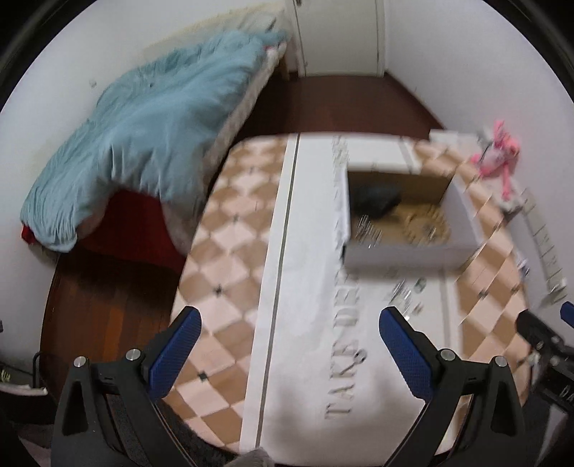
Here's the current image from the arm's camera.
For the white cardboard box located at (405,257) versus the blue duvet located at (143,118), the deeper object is the blue duvet.
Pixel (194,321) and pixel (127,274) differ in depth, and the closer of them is pixel (194,321).
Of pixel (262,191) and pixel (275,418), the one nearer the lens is pixel (275,418).
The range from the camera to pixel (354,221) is 31.0 cm.
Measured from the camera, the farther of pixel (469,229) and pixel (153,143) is pixel (153,143).
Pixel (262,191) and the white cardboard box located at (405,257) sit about 25.2 cm from each other.
